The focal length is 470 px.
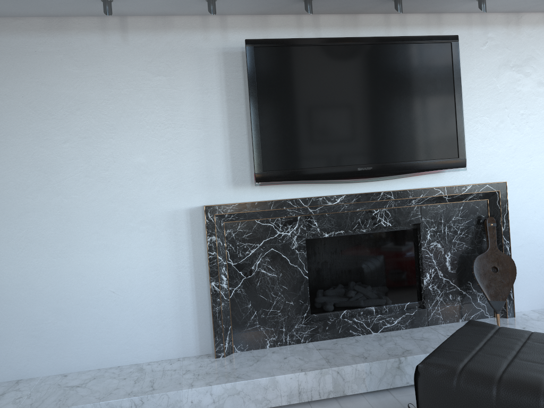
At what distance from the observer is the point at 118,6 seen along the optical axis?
2.21m

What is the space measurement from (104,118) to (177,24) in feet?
1.96

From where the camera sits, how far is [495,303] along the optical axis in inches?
98.4

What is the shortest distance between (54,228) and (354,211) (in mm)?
1516

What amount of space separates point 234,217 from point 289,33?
1.01 meters

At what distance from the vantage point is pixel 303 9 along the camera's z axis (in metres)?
2.43

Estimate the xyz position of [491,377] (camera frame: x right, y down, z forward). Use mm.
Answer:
(684, 602, 1469)

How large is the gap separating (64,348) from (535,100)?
290cm

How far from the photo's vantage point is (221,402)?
2.05m

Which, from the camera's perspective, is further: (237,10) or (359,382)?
(237,10)

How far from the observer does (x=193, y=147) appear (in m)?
2.40

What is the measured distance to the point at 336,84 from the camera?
2.42 m

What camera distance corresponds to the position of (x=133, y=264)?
2.35 meters

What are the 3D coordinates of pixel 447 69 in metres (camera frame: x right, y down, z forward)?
(0.94, -0.62, 2.52)

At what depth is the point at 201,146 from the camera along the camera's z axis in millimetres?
2412

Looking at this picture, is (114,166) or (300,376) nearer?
(300,376)

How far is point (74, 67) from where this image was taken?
230 centimetres

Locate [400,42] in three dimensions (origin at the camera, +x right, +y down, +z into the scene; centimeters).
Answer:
(68, -75, 247)

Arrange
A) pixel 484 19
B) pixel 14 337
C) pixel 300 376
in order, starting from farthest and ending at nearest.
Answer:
pixel 484 19
pixel 14 337
pixel 300 376

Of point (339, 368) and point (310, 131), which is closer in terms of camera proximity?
point (339, 368)

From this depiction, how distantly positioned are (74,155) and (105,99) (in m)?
0.32

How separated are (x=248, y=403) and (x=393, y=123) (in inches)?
60.4

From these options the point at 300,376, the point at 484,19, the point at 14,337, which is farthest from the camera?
the point at 484,19
